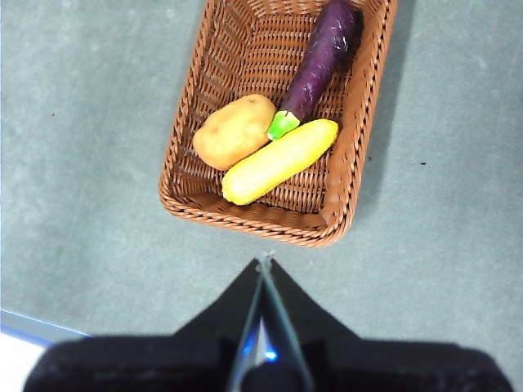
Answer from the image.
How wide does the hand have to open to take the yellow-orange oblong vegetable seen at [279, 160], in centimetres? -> 3.9 centimetres.
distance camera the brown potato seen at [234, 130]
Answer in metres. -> 0.351 metres.
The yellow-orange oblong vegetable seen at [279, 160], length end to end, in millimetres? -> 133 millimetres.
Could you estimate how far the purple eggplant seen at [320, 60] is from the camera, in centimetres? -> 36.2 centimetres.
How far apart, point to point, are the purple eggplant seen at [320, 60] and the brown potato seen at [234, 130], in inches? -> 4.3 inches.
